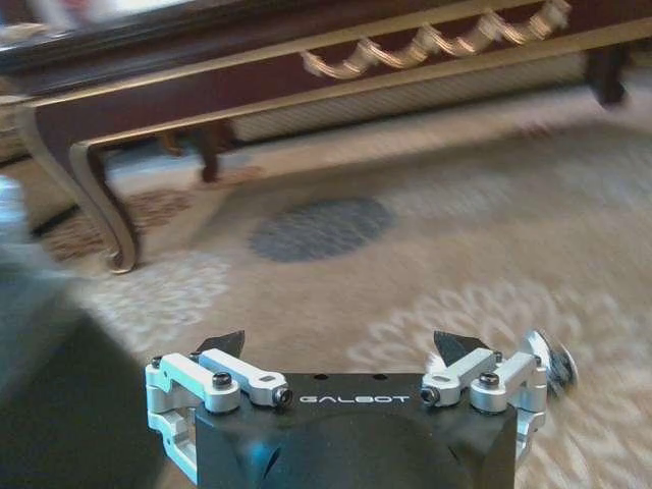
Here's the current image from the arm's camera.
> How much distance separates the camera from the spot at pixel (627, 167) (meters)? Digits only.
0.954
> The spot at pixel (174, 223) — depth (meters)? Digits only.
1.242
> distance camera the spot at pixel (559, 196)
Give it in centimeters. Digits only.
89.2
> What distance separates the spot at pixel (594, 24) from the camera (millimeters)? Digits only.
699
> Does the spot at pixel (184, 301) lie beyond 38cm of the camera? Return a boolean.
True
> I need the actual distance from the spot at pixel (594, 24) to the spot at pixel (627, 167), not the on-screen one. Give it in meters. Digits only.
0.414
